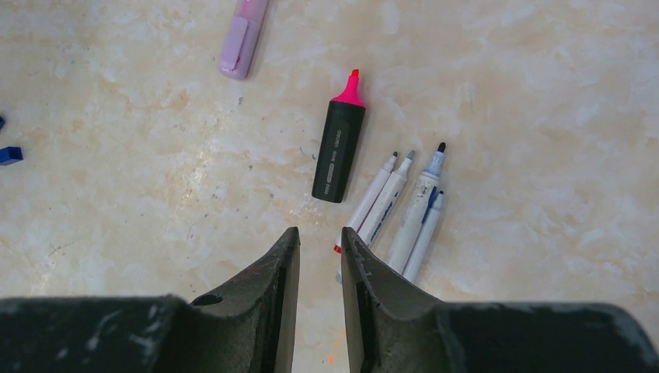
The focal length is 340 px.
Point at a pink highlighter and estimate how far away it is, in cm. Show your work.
Location: (238, 47)
Edges: (228, 33), (256, 41)
Apparent size = sqrt((256 - 228)**2 + (41 - 33)**2) = 29 px
Physical size ~ 2.2 cm
Distance from the camera = focal length * physical size / apparent size = 340 * 2.2 / 29 = 25.8 cm
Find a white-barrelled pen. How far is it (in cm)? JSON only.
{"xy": [422, 244], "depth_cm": 24.1}
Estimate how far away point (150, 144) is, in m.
0.298
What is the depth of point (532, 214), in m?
0.233
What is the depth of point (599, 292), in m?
0.225
